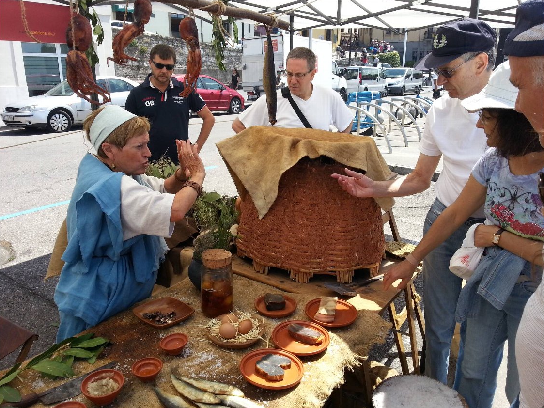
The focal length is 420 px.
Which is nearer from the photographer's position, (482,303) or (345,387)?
(482,303)

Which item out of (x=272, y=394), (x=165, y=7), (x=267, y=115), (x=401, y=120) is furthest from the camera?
(x=401, y=120)

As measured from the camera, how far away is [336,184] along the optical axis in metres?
2.02

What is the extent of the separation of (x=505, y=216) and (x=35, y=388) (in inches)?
73.2

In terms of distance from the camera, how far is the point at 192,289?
2.12 meters

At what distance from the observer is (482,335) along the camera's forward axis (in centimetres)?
186

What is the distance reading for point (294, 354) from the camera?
1.60 metres

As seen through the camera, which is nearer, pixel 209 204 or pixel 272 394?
pixel 272 394

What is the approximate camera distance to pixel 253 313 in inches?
74.2

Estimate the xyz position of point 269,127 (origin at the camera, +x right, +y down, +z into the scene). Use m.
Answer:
(-0.02, -0.42, 2.31)

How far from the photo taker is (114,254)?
1.86m

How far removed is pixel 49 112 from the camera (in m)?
8.76

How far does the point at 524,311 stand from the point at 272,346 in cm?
89

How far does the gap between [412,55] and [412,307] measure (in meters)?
51.7

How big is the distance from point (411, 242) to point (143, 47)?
17.3m

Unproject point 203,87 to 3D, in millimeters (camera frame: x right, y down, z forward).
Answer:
(-2332, -3932, 14288)

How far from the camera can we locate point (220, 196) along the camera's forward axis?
2.88m

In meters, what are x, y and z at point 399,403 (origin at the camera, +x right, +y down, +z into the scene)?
(0.55, 0.86, 1.81)

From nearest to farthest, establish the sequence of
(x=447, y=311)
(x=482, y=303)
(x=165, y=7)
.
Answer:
(x=482, y=303) < (x=447, y=311) < (x=165, y=7)

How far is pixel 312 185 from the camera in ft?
6.67

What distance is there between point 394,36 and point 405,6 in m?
50.9

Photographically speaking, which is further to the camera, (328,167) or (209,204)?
(209,204)

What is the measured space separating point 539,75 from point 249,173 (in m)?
1.34
